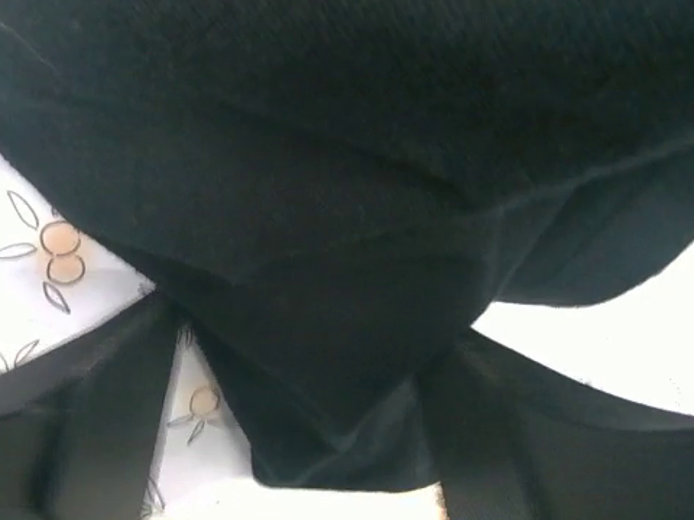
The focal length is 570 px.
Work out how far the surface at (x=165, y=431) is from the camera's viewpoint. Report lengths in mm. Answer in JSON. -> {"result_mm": 153}
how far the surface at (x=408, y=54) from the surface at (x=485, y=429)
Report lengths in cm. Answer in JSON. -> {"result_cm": 5.9}
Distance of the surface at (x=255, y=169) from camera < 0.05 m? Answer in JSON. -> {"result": false}
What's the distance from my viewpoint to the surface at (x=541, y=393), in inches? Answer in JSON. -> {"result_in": 3.3}
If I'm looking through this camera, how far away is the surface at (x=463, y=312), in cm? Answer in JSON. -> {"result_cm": 11.9}
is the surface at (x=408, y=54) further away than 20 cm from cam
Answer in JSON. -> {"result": false}
